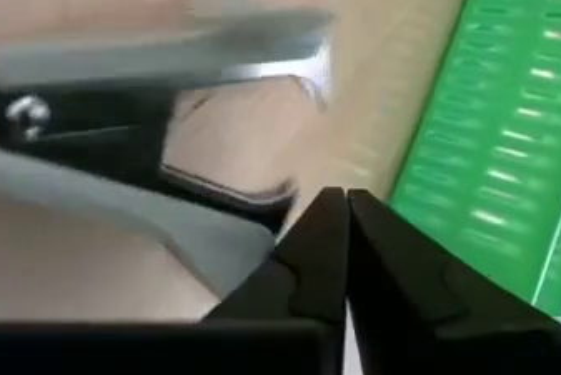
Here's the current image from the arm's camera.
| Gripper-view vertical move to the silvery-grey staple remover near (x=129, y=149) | up |
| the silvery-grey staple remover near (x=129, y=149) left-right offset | left 3.7 centimetres |
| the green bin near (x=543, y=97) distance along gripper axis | 6.7 centimetres |
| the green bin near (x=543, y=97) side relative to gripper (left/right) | right |
